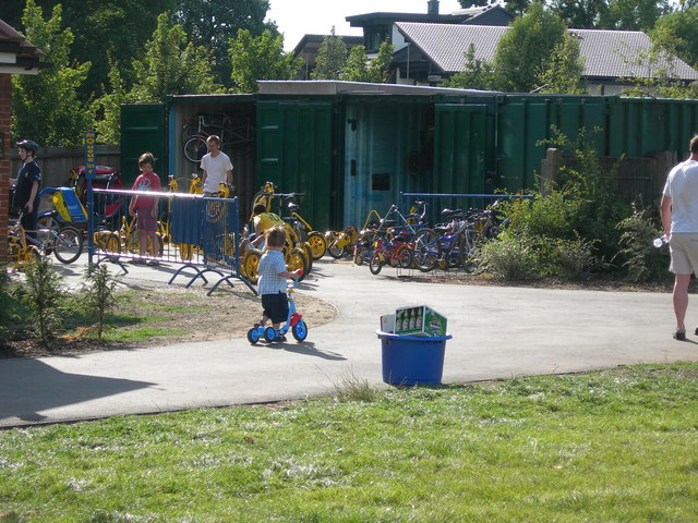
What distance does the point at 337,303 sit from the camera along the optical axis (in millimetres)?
14172

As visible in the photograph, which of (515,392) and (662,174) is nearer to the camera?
(515,392)

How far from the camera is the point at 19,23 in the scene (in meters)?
48.7

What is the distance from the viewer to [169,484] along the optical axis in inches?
230

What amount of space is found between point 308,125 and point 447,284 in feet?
20.7

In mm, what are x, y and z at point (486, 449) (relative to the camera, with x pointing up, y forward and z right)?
(-1143, 6648, 839)

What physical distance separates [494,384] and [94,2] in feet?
155

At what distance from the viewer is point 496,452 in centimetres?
657

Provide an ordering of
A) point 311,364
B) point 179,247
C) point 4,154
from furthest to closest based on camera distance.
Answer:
point 179,247
point 4,154
point 311,364

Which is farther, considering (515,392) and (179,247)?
(179,247)

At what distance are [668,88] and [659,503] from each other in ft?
76.4

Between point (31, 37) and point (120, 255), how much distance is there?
48.5 feet

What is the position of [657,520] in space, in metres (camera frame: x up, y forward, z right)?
(-1.28, 5.39, 1.52)

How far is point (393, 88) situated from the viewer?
23156 mm

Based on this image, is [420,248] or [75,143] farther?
[75,143]

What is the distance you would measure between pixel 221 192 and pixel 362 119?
18.1 ft

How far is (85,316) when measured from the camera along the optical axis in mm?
11859

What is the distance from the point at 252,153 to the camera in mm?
25094

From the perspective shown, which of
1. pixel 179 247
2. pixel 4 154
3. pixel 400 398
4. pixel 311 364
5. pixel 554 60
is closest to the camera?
pixel 400 398

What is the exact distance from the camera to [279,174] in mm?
21656

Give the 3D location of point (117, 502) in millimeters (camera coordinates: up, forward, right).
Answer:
(-1226, 5551, -1176)

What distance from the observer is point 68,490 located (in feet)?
18.8

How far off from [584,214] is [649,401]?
947 centimetres
